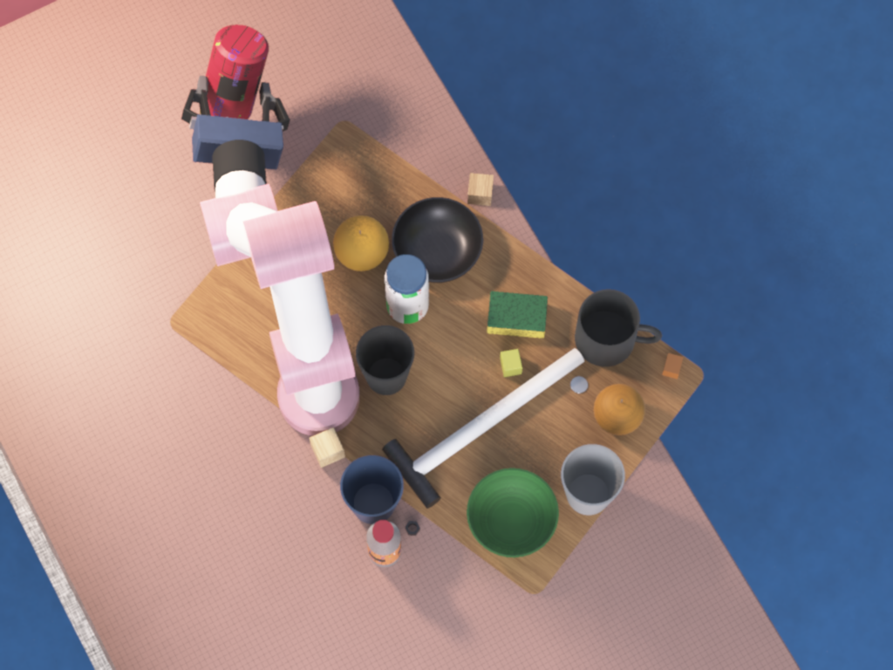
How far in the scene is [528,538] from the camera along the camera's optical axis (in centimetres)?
320.2

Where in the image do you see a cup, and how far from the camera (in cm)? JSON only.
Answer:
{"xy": [592, 478], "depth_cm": 323.5}

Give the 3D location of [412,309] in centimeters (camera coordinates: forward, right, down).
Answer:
(325.7, -4.9, -3.8)

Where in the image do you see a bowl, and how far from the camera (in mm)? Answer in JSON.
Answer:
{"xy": [513, 512], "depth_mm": 3217}

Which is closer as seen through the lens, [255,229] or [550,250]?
[255,229]

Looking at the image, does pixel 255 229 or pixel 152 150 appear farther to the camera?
pixel 152 150

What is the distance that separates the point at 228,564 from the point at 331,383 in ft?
1.014

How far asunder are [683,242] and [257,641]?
1430 mm

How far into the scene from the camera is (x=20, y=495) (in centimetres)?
307.0

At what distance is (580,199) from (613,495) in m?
1.197

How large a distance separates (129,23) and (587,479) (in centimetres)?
102.5

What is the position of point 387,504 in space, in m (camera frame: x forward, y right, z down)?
(3.220, -0.086, 0.247)

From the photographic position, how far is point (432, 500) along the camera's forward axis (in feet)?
10.497

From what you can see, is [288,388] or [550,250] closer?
[288,388]

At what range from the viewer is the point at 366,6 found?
11.482 feet

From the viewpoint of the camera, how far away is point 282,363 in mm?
3043

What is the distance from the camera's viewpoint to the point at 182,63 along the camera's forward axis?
3465 mm

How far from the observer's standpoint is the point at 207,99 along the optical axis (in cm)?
325.5

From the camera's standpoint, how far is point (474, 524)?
318.7 cm
